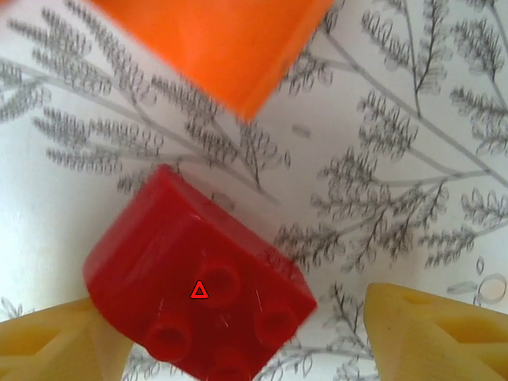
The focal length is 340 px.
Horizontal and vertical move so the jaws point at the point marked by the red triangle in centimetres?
1.1 cm to the left, 2.0 cm up

